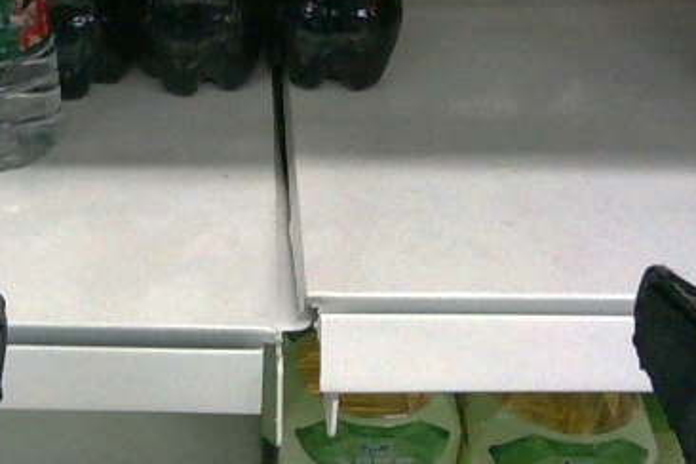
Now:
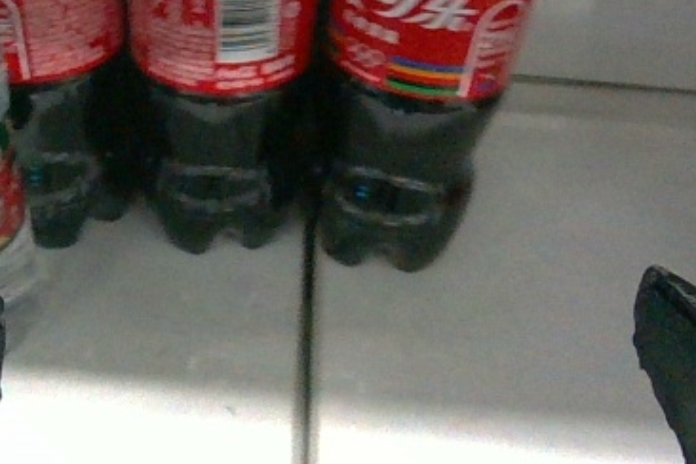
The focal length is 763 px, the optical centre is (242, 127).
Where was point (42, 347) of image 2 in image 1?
[63, 154]
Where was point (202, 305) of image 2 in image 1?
[194, 123]
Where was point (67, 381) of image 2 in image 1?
[91, 167]
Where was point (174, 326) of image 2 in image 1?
[173, 135]
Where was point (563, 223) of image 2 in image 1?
[480, 60]
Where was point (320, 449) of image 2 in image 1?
[298, 184]
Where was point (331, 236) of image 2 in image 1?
[294, 67]
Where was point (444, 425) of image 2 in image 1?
[393, 166]
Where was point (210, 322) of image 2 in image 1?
[202, 132]
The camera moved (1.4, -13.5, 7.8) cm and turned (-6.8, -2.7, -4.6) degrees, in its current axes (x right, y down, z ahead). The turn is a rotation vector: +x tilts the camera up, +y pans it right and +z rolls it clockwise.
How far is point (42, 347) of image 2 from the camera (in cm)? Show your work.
In image 1: (63, 154)
Lens distortion: small
Corrected for the turn = (63, 154) rotated by (6.8, 2.7, 4.6) degrees = (102, 51)
Parallax in y = 51 - 347 = -296 px
Pixels from centre = 51 - 127 = -76 px
Depth = (focal length * move down - pixels from centre * move ahead) / parallax = (763 * (-13.5) - (-76) * 7.8) / (-296) = (-10300.5 - (-592.8)) / (-296) = -9707.7 / (-296) = 32.8 cm
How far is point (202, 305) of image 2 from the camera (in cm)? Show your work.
In image 1: (194, 123)
Lens distortion: small
Corrected for the turn = (194, 123) rotated by (6.8, 2.7, 4.6) degrees = (234, 30)
Parallax in y = 30 - 305 = -275 px
Pixels from centre = 30 - 127 = -97 px
Depth = (focal length * move down - pixels from centre * move ahead) / parallax = (763 * (-13.5) - (-97) * 7.8) / (-275) = (-10300.5 - (-756.6)) / (-275) = -9543.9 / (-275) = 34.7 cm
